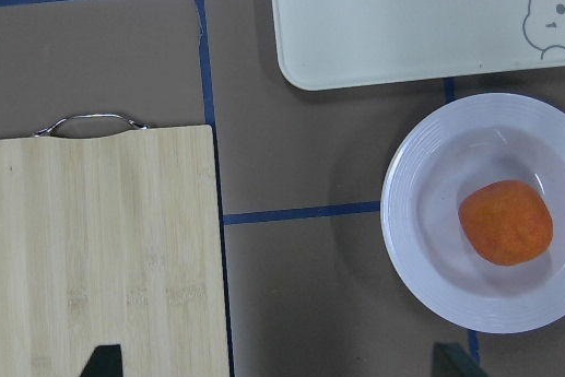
From the wrist camera's point of view, how high or low is the plate at <482, 140> relative to the gripper's aim? Roughly is fine.

Up: 2 inches

Tell me the sideways distance I'd have to cover to line up with the plate at <482, 140>. Roughly is fine.

Right: 9 inches

Tool tip moves 9 inches along its heading. Still short of the plate at <482, 140> afterwards?

Yep

